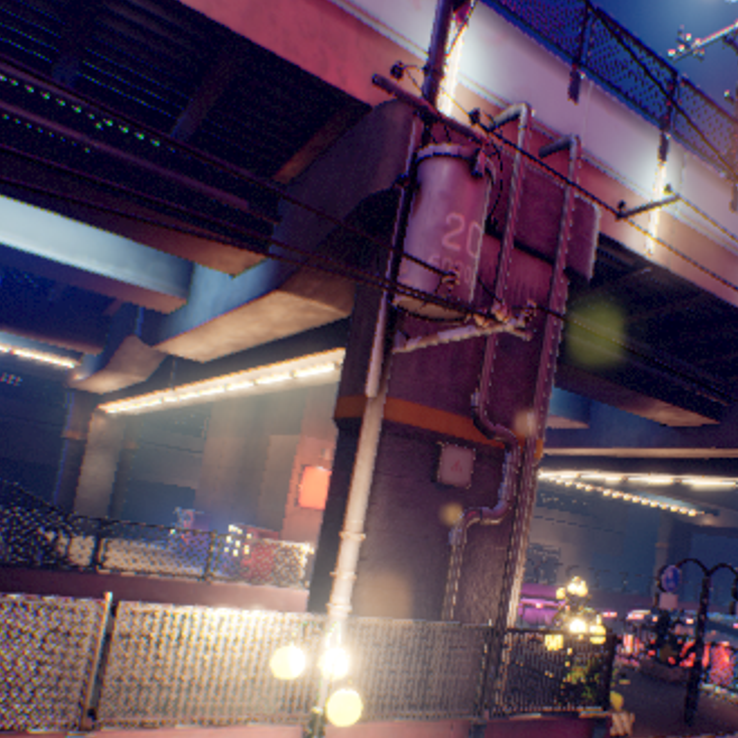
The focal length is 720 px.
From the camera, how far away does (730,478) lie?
21.0m

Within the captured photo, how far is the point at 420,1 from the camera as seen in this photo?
11952 mm

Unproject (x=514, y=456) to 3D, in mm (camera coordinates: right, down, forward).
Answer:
(2282, 1372, 10816)

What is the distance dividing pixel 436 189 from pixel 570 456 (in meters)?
21.7

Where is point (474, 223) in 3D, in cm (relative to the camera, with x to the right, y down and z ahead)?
(112, -144, 753)

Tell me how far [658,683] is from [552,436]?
425 inches

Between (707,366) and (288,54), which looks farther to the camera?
(707,366)

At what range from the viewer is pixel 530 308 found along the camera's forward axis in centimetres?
685

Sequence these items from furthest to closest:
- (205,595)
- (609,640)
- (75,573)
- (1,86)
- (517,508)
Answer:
(205,595) → (75,573) → (1,86) → (517,508) → (609,640)

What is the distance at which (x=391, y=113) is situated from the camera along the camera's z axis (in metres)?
10.9

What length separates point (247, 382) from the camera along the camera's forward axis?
19.9 meters

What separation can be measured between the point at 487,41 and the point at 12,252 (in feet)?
37.5

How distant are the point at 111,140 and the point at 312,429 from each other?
16.5m

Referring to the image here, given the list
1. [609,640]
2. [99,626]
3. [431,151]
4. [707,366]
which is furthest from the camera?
[707,366]

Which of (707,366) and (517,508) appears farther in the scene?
(707,366)

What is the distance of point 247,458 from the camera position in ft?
107

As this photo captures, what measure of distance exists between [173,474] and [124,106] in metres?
40.2

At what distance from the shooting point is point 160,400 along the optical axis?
28.3 metres

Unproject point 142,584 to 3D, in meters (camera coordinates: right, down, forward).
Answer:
(-5.20, 5.15, 17.35)

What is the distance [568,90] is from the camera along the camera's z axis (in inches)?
524

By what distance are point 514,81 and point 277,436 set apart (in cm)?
2012

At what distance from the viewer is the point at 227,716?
7.12 metres

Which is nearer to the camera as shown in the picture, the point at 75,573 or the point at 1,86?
the point at 1,86
